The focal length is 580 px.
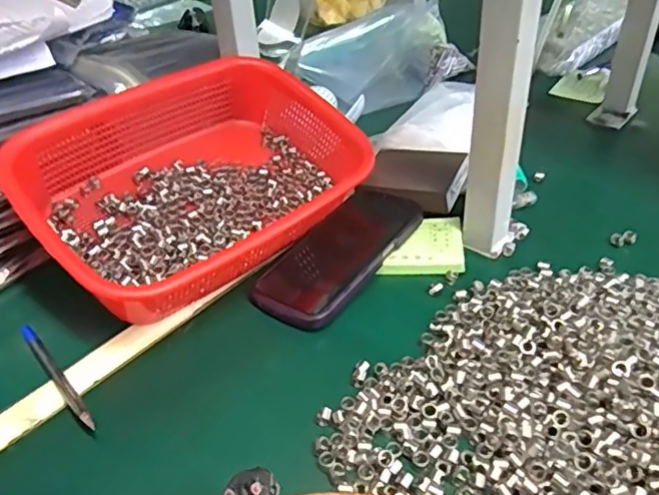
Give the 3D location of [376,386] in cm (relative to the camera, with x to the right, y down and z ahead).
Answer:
(3.2, 9.5, 40.0)

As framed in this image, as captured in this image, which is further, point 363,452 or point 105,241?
point 105,241

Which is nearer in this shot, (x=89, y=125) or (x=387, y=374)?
(x=387, y=374)

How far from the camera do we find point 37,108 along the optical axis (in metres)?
0.528

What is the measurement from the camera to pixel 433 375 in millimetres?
397

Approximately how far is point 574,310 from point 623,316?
37 mm

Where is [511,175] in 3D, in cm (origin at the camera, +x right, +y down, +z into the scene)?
(14.9, -5.9, 47.9)

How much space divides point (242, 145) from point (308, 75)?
0.270 m

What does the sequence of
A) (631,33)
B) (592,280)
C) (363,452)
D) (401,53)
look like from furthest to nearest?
(401,53) → (631,33) → (592,280) → (363,452)

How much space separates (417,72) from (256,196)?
1.271 ft

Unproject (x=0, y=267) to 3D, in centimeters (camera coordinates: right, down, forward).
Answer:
(-29.9, 1.8, 53.1)

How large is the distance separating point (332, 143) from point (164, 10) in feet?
3.035

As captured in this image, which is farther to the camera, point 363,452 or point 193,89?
point 193,89

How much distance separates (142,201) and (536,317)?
1.151 feet

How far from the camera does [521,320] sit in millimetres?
421

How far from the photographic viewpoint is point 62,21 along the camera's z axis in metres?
0.526

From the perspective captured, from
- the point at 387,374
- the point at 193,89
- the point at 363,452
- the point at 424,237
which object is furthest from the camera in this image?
the point at 193,89

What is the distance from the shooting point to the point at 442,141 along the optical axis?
0.615m

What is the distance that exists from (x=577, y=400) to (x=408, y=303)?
15.2 centimetres

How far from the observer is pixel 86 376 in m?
0.440

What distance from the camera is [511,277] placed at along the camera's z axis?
483 mm

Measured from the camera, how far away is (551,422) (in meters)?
0.366

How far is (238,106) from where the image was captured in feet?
2.046
